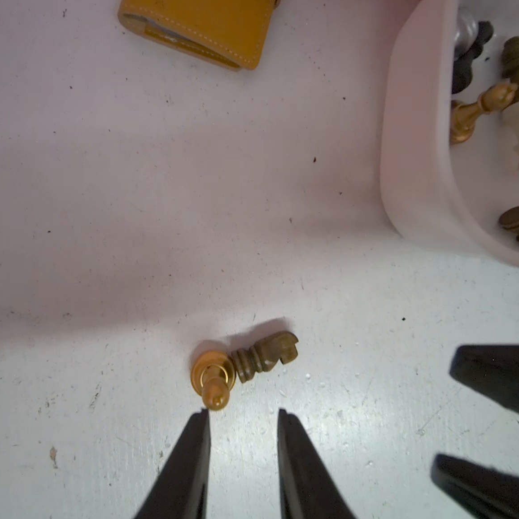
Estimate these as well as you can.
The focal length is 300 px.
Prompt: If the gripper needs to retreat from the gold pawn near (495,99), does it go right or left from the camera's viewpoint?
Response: Left.

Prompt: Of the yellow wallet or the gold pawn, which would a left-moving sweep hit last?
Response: The yellow wallet.

